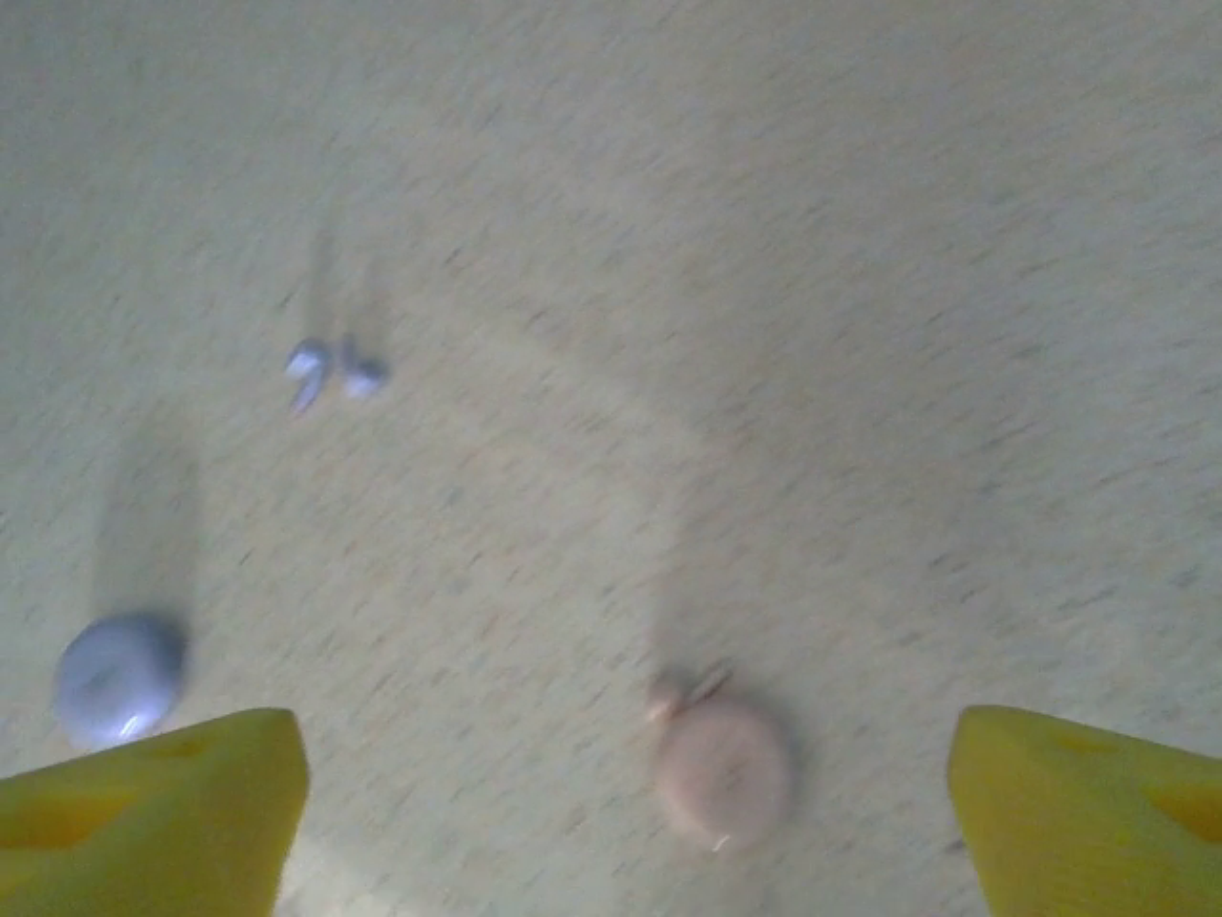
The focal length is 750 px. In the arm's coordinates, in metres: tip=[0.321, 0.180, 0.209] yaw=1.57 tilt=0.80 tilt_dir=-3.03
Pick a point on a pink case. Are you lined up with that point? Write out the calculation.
Pink case: at (722, 768)
Where the gripper would land if lowered vertically: (683, 731)
Offset right in the image ≈ 0.014 m
Offset up in the image ≈ -0.012 m
Image right, in the arm's axes = (cos(yaw), sin(yaw)) = (cos(1.57), sin(1.57)) = (0.001, 1.000)
Image up, in the arm's axes = (-sin(yaw), cos(yaw)) = (-1.000, 0.001)
Move = offset right * image right + offset up * image up = 0.014 * (0.001, 1.000) + (-0.012) * (-1.000, 0.001) = (0.012, 0.014) m
Goal = tip + move = (0.321, 0.180) + (0.012, 0.014) = (0.333, 0.194) m
Distance to move = sqrt(0.012^2 + 0.014^2) = 0.018 m
Lined up (within 0.02 m)? 0.018 < 0.02, so yes
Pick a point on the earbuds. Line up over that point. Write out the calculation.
Earbuds: at (306, 360)
Where the gripper would land if lowered vertically: (683, 731)
Offset right in the image ≈ -0.164 m
Offset up in the image ≈ 0.159 m
Image right, in the arm's axes = (cos(yaw), sin(yaw)) = (cos(1.57), sin(1.57)) = (0.001, 1.000)
Image up, in the arm's axes = (-sin(yaw), cos(yaw)) = (-1.000, 0.001)
Move = offset right * image right + offset up * image up = -0.164 * (0.001, 1.000) + 0.159 * (-1.000, 0.001) = (-0.159, -0.164) m
Goal = tip + move = (0.321, 0.180) + (-0.159, -0.164) = (0.162, 0.016) m
Distance to move = sqrt((-0.159)^2 + (-0.164)^2) = 0.228 m
Lined up to begin with (within 0.02 m)? 0.228 >= 0.02, so no
